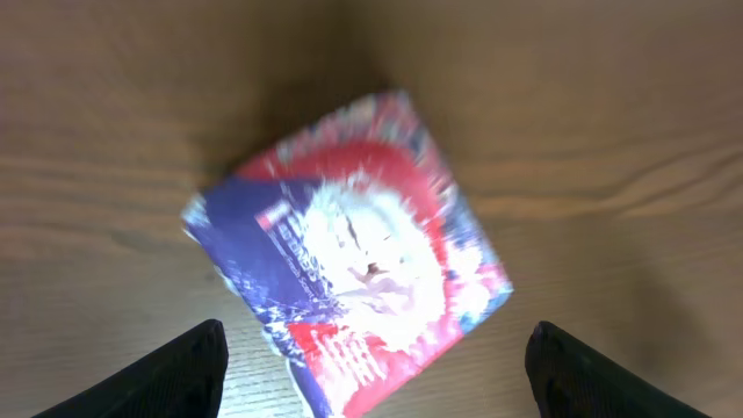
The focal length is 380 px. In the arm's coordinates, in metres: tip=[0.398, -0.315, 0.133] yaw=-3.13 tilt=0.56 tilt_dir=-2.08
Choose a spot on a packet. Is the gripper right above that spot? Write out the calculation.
Packet: pixel (347, 267)
Where the gripper would land: (323, 291)
Offset right in the picture ≈ 0.010 m
Offset up in the picture ≈ 0.010 m
Picture right, in the arm's axes = (cos(yaw), sin(yaw)) = (cos(-3.13), sin(-3.13)) = (-1.000, -0.012)
Picture up, in the arm's axes = (-sin(yaw), cos(yaw)) = (0.012, -1.000)
Move = offset right × picture right + offset up × picture up = 0.010 × (-1.000, -0.012) + 0.010 × (0.012, -1.000) = (-0.010, -0.010) m
New position = tip + move = (0.398, -0.315) + (-0.010, -0.010) = (0.388, -0.325) m
Length of the move = √((-0.010)² + (-0.010)²) = 0.014 m
Lined up (within 0.02 m)? 0.014 < 0.02, so yes
